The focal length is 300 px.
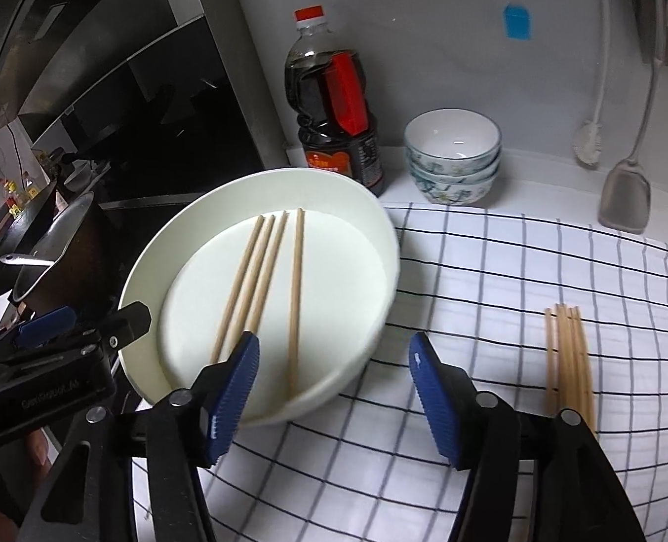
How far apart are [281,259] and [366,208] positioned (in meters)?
0.109

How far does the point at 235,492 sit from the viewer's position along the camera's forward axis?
0.667 feet

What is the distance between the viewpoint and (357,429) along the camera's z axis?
22.9 cm

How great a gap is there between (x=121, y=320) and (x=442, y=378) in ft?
0.477

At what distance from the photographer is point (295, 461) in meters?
0.219

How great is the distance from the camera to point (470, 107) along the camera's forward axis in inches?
13.30

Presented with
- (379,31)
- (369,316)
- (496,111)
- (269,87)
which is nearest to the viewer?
(369,316)

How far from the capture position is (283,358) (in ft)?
0.853

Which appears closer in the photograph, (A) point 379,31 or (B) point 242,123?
(A) point 379,31

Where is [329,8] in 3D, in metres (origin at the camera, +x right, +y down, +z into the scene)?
(-0.006, -0.335, 0.281)

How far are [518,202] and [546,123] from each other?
12.6cm

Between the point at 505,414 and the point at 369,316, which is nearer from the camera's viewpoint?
the point at 505,414

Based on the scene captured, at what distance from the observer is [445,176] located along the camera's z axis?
1.005ft

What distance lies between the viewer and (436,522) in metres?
0.165

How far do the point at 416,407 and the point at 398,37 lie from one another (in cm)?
41.3

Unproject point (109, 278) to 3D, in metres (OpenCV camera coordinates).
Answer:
(-0.288, 0.010, 0.313)

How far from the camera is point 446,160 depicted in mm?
285

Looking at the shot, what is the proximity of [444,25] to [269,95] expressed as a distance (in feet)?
0.909

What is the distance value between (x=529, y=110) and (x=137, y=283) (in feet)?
1.772

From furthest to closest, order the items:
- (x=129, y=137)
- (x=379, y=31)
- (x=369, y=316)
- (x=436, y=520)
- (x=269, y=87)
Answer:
(x=129, y=137), (x=269, y=87), (x=379, y=31), (x=369, y=316), (x=436, y=520)

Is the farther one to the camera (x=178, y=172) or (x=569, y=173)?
(x=178, y=172)

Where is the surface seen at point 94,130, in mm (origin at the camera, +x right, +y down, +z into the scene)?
(-520, -304, 453)

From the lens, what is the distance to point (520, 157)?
0.357 metres
